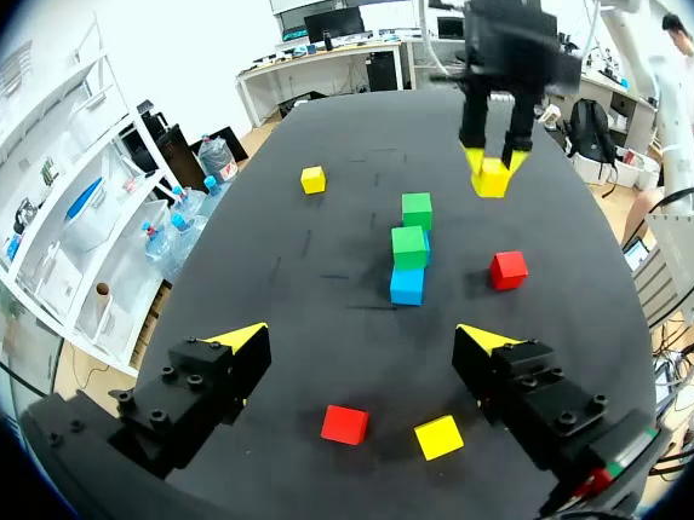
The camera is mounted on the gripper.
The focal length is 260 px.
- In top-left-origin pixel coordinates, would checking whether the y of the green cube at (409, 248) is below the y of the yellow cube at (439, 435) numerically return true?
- yes
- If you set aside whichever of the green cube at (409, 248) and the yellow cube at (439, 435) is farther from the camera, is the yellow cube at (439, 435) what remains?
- yes
